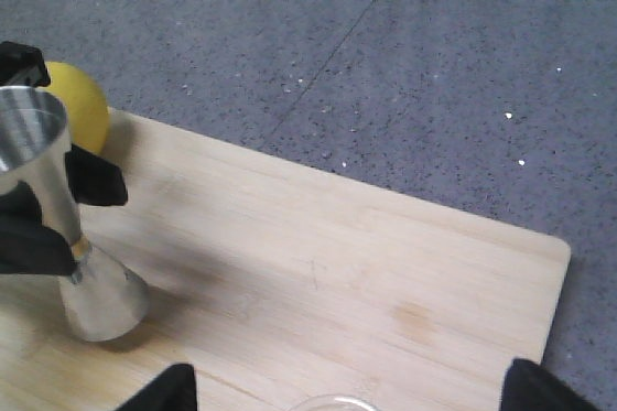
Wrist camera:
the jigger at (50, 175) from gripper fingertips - 13.8 centimeters
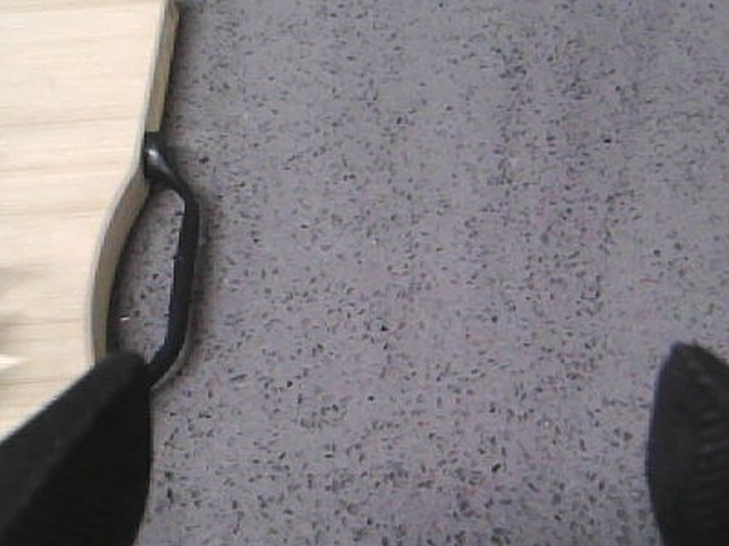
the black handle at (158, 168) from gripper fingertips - 21.3 centimeters
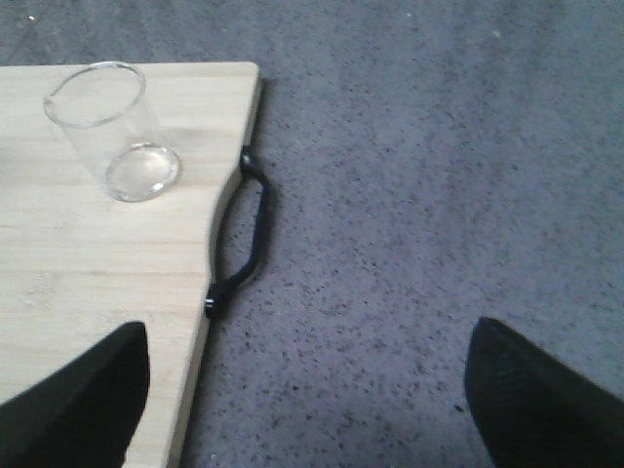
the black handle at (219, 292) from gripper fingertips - 12.5 centimeters
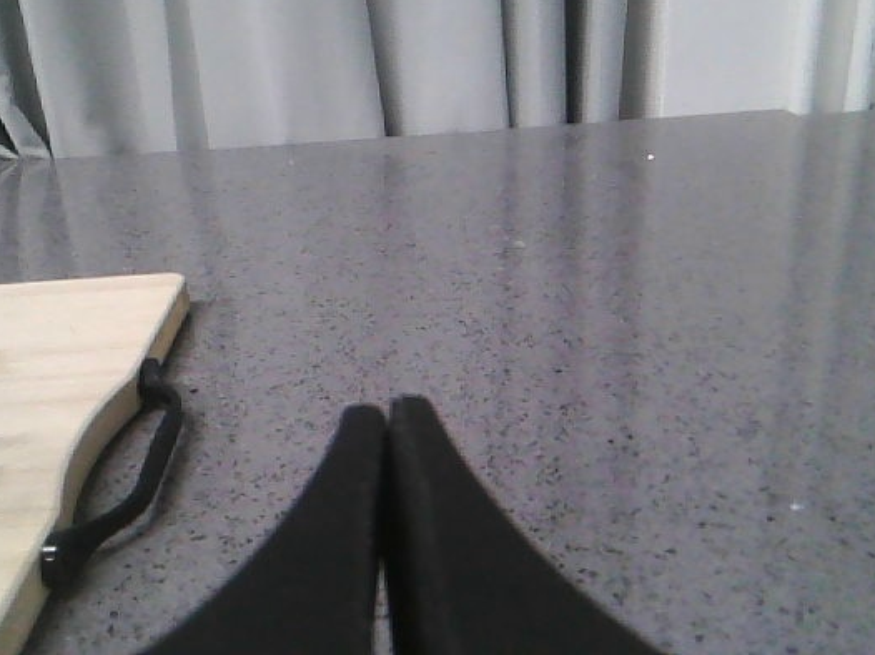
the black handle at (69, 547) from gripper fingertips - 15.3 centimeters
